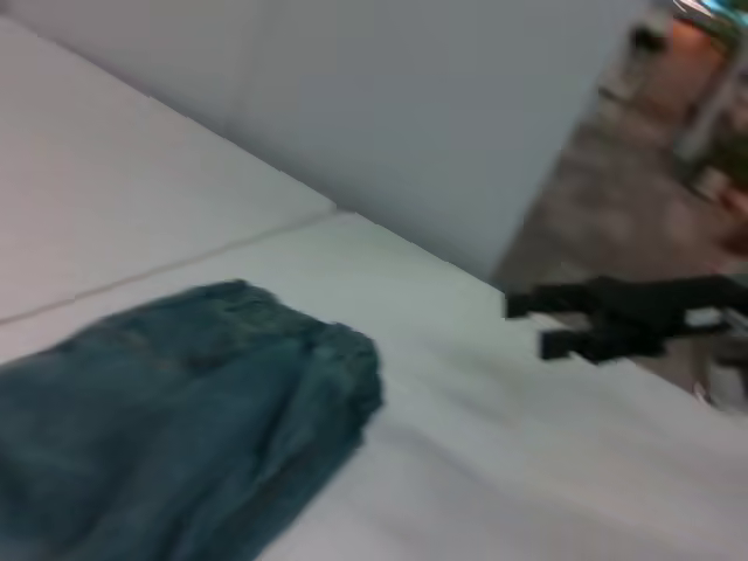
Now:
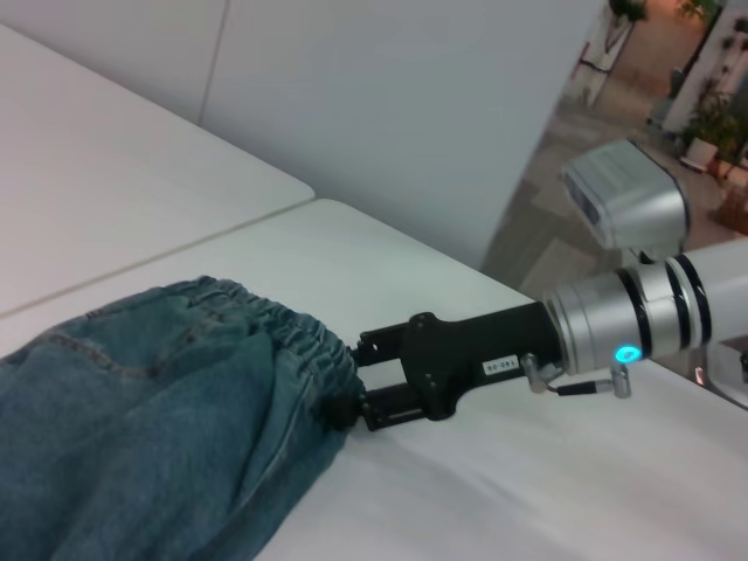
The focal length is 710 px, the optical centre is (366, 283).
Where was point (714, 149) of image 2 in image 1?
[727, 179]
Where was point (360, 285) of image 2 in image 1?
[378, 295]
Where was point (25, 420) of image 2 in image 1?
[73, 401]
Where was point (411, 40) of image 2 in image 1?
[434, 64]
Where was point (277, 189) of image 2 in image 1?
[300, 202]
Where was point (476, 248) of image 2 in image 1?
[489, 265]
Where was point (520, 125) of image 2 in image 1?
[536, 149]
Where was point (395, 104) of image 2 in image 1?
[416, 124]
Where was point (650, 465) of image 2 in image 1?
[651, 477]
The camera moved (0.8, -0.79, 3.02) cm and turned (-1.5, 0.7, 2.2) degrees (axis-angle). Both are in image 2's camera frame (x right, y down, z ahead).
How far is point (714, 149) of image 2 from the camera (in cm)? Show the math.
Same point in image 1: (727, 179)
Lens distortion: small
With the camera's turn undone = (727, 179) rotated by (1.5, -0.7, -2.2) degrees = (713, 147)
Parallax in y = 147 - 149 = -2 px, too small to triangulate
Depth by eye ≈ 392.0 cm
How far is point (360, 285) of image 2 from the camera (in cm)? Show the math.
Same point in image 1: (378, 295)
Lens distortion: small
With the camera's turn undone = (378, 295) rotated by (1.5, -0.7, -2.2) degrees = (369, 276)
Parallax in x = 369 - 360 = 9 px, too small to triangulate
Depth by eye ≈ 63.5 cm
